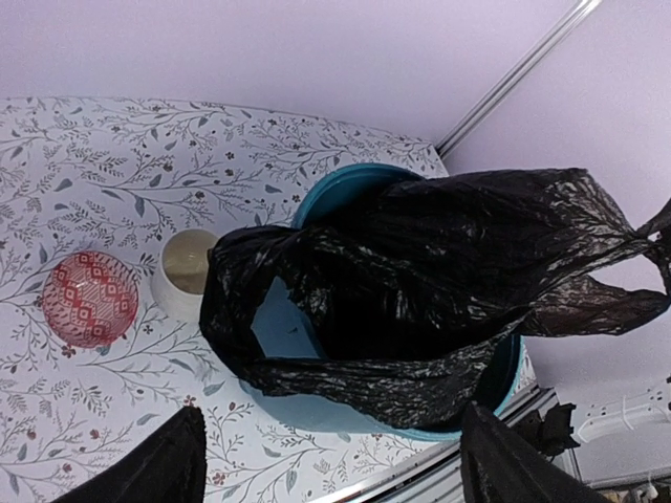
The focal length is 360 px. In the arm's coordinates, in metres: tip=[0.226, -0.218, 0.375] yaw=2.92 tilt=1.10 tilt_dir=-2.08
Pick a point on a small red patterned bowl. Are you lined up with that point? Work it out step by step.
Small red patterned bowl: pixel (89, 296)
Where the gripper would land if lowered vertically: (184, 437)
Error right in the image: about -0.151 m
Error up in the image: about 0.145 m
Image right, in the arm's axes = (cos(yaw), sin(yaw)) = (cos(2.92), sin(2.92)) = (-0.976, 0.220)
Image up, in the arm's axes = (-sin(yaw), cos(yaw)) = (-0.220, -0.976)
Move = error right * image right + error up * image up = -0.151 * (-0.976, 0.220) + 0.145 * (-0.220, -0.976) = (0.115, -0.175) m
Goal = tip + move = (0.226, -0.218) + (0.115, -0.175) = (0.341, -0.393) m
Length of the move = sqrt(0.115^2 + (-0.175)^2) = 0.209 m
Lined up (within 0.02 m)? 0.209 >= 0.02, so no
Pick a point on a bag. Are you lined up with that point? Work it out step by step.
Bag: pixel (417, 277)
Where the gripper would land if lowered vertically: (184, 437)
Error right in the image: about 0.103 m
Error up in the image: about 0.108 m
Image right, in the arm's axes = (cos(yaw), sin(yaw)) = (cos(2.92), sin(2.92)) = (-0.976, 0.220)
Image up, in the arm's axes = (-sin(yaw), cos(yaw)) = (-0.220, -0.976)
Move = error right * image right + error up * image up = 0.103 * (-0.976, 0.220) + 0.108 * (-0.220, -0.976) = (-0.124, -0.083) m
Goal = tip + move = (0.226, -0.218) + (-0.124, -0.083) = (0.102, -0.301) m
Length of the move = sqrt((-0.124)^2 + (-0.083)^2) = 0.149 m
Lined up (within 0.02 m)? 0.149 >= 0.02, so no
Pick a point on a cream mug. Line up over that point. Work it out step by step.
Cream mug: pixel (180, 275)
Where the gripper would land if lowered vertically: (184, 437)
Error right in the image: about -0.038 m
Error up in the image: about 0.206 m
Image right, in the arm's axes = (cos(yaw), sin(yaw)) = (cos(2.92), sin(2.92)) = (-0.976, 0.220)
Image up, in the arm's axes = (-sin(yaw), cos(yaw)) = (-0.220, -0.976)
Move = error right * image right + error up * image up = -0.038 * (-0.976, 0.220) + 0.206 * (-0.220, -0.976) = (-0.008, -0.209) m
Goal = tip + move = (0.226, -0.218) + (-0.008, -0.209) = (0.218, -0.427) m
Length of the move = sqrt((-0.008)^2 + (-0.209)^2) = 0.209 m
Already lined up (within 0.02 m)? 0.209 >= 0.02, so no
